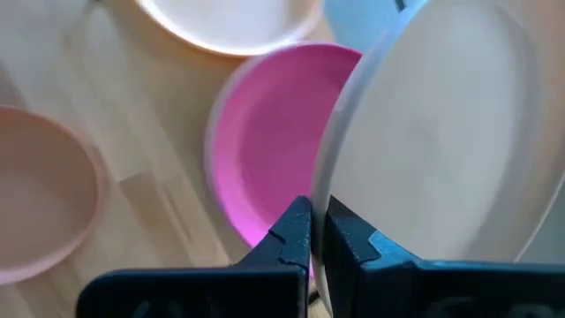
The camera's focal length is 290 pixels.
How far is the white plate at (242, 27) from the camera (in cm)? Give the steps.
True span ≈ 14.2 cm
Edge pixels: (165, 28), (311, 28)
Span in pixels = 311 − 165 = 146 px
Depth = focal length × true span ÷ span in pixels = 290 × 14.2 ÷ 146 = 28.2 cm
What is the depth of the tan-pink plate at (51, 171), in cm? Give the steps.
True span ≈ 16.2 cm
Edge pixels: (52, 121), (52, 265)
Span in pixels = 265 − 121 = 144 px
Depth = focal length × true span ÷ span in pixels = 290 × 16.2 ÷ 144 = 32.6 cm
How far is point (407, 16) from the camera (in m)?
0.092
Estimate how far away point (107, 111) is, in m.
0.353
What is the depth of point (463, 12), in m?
0.121
